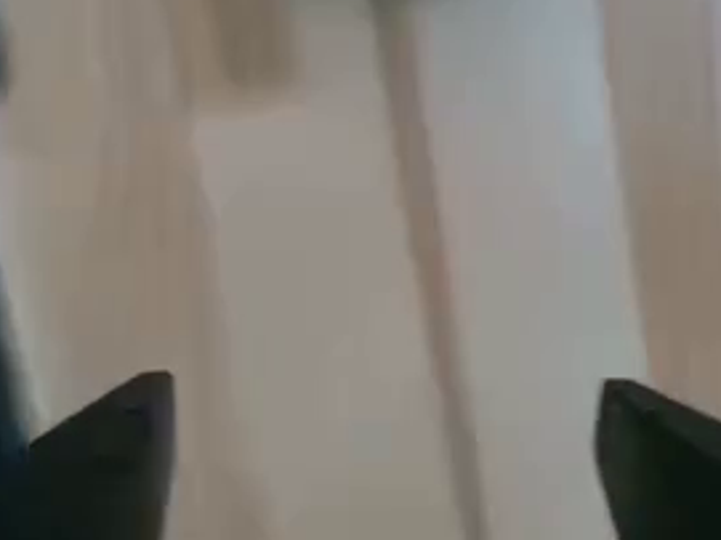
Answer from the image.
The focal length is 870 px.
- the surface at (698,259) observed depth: 0.18 m
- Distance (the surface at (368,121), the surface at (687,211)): 0.07 m
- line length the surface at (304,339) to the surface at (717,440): 0.11 m
